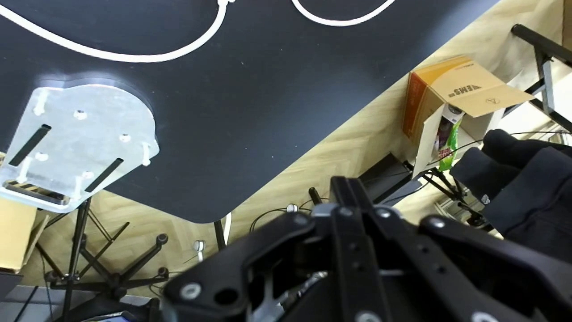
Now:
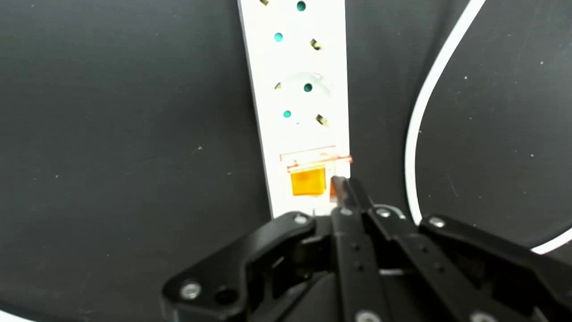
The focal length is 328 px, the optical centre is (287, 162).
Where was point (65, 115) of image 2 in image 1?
out of view
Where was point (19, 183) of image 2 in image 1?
out of view
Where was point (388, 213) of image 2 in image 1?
on the gripper
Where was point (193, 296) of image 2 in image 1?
on the gripper
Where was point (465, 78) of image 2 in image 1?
out of view
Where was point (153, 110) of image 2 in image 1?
out of view
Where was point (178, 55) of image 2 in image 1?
out of view
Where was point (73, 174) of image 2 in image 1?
out of view
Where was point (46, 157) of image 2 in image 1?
out of view
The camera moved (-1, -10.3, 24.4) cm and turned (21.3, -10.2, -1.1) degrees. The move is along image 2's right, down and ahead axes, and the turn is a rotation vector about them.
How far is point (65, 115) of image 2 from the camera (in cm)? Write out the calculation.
In image 1: out of view, so can't triangulate
Depth by eye ≈ 19.3 cm
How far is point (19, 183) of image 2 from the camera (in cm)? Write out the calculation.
In image 1: out of view, so can't triangulate
Depth by eye ≈ 20.5 cm
